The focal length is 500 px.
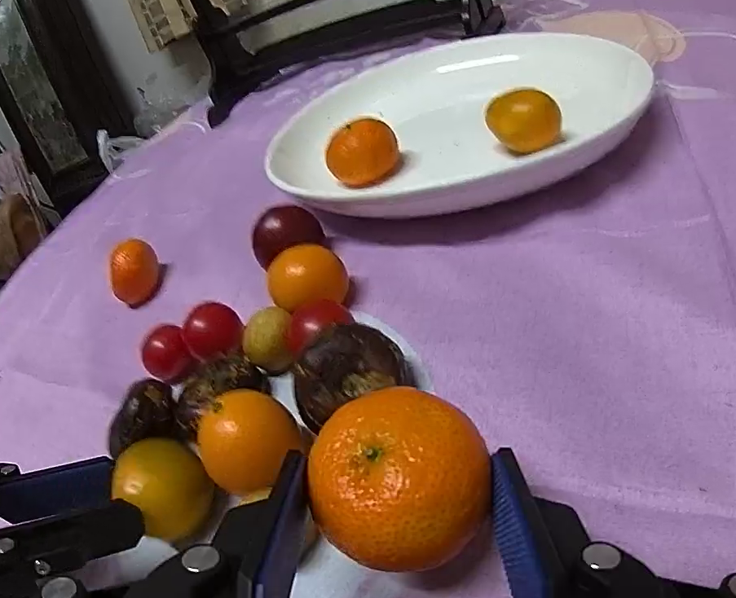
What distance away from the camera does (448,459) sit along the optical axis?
3.97 inches

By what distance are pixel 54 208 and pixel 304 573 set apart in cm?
212.7

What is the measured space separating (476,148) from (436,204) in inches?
3.43

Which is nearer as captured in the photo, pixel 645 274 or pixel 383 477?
pixel 383 477

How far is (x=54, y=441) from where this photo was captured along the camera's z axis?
0.247m

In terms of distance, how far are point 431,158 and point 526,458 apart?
0.206 metres

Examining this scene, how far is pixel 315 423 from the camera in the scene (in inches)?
6.58

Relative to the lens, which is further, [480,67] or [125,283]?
[480,67]

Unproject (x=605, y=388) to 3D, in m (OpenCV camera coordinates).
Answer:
(0.078, 0.029, 0.150)

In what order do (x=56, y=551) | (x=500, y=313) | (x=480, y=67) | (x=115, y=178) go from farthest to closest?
(x=115, y=178) > (x=480, y=67) > (x=500, y=313) > (x=56, y=551)

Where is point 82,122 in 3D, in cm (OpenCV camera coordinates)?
(-94.3, -59.2, 138.8)

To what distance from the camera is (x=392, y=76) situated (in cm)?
39.4

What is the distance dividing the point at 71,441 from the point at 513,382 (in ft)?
0.780

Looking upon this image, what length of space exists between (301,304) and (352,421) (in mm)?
113

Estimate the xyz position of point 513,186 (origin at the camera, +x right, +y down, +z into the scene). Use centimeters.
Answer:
(6.4, -5.1, 21.3)

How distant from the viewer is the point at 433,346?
0.194 metres

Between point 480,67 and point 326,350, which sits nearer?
point 326,350

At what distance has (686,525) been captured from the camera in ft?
0.346

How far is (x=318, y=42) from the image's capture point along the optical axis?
55.3 cm

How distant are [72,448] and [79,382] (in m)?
0.057

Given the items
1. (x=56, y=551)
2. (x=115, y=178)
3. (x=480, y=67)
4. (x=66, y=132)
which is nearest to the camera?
(x=56, y=551)

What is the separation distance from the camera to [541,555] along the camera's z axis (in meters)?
0.073

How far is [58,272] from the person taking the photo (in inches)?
16.73
